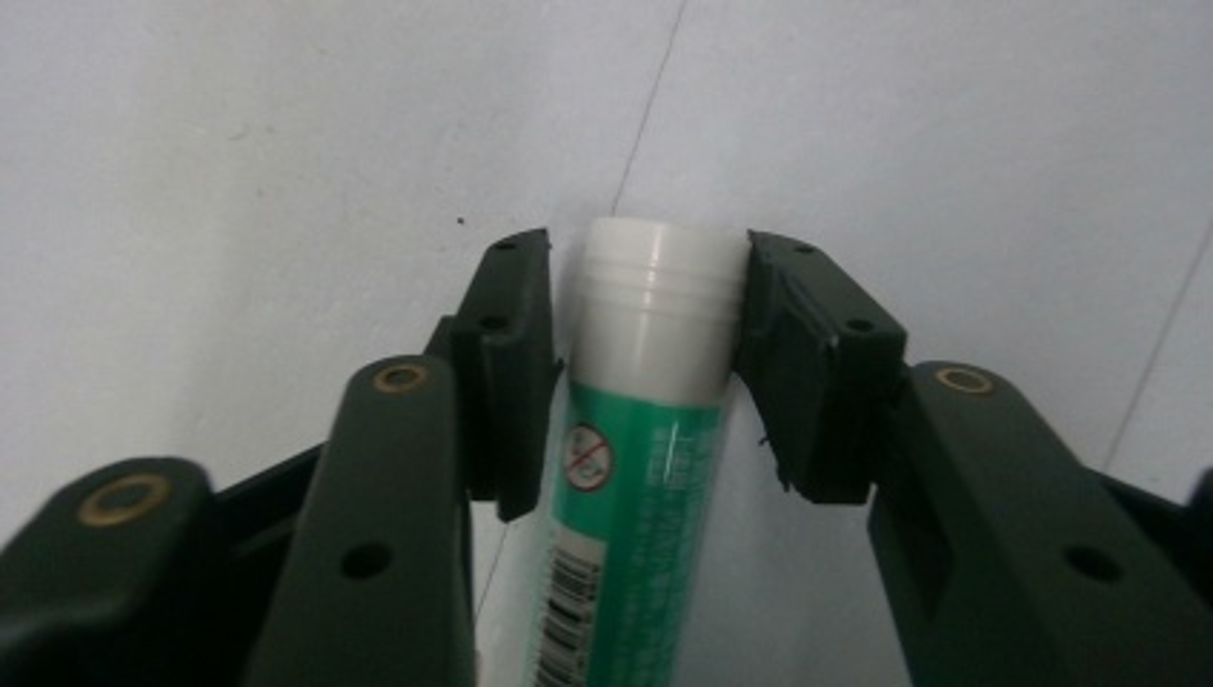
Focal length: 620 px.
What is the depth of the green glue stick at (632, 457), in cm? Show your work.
Real size ≈ 2.2 cm
Opposite edges: (566, 449), (710, 468)
Size in pixels = √((710 - 566)² + (468 - 449)²) = 145 px
Distance from the camera = focal length · real size / size in pixels = 620 · 2.2 / 145 = 9.4 cm
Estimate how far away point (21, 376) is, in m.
0.13
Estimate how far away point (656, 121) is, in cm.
11.0
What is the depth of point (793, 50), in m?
0.11
